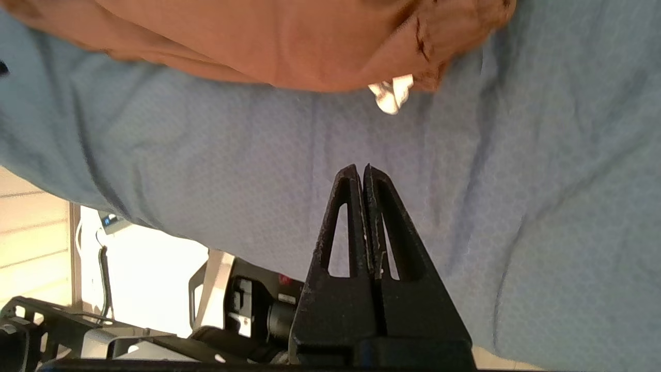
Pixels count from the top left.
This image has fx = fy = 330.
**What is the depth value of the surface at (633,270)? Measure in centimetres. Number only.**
19.1

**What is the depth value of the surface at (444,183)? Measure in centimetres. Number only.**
22.5

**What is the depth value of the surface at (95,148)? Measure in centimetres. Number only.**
37.3

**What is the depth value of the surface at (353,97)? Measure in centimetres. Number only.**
24.3

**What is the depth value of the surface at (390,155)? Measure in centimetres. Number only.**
23.8

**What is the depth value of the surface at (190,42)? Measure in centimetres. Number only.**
24.6

